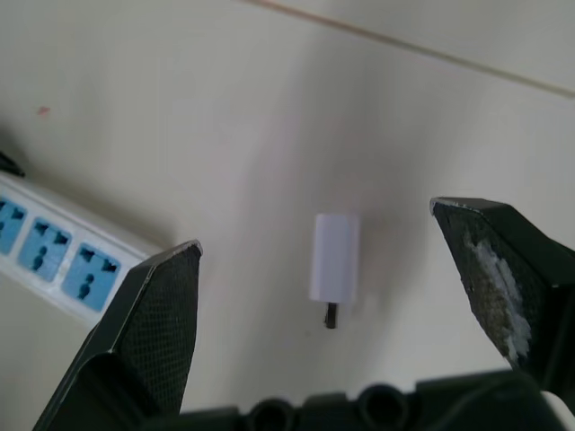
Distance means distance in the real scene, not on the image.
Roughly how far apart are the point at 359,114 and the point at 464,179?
0.225 feet

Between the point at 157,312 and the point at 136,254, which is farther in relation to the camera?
the point at 136,254

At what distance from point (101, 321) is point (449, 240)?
0.083 m

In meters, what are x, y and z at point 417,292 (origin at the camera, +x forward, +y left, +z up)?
(0.180, -0.067, -0.038)

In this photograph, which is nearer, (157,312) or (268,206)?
(157,312)

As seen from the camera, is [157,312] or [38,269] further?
[38,269]

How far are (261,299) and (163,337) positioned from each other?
12.2 centimetres

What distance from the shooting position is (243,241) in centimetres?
20.5

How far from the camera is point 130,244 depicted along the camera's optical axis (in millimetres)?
213

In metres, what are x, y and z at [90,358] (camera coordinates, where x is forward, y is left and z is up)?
(0.058, 0.032, -0.024)

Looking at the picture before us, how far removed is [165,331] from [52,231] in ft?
0.611

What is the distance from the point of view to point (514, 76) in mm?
199

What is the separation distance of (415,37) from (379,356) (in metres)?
0.185

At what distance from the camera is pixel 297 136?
0.214m

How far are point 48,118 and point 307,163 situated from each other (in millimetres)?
188

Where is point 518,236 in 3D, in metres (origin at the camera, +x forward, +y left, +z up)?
(0.067, -0.044, -0.004)

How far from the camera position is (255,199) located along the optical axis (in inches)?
8.26

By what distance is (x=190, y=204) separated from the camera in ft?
0.714

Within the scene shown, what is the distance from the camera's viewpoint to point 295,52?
22.6cm

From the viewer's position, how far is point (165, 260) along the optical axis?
8.3 centimetres

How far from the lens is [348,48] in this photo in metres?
0.221
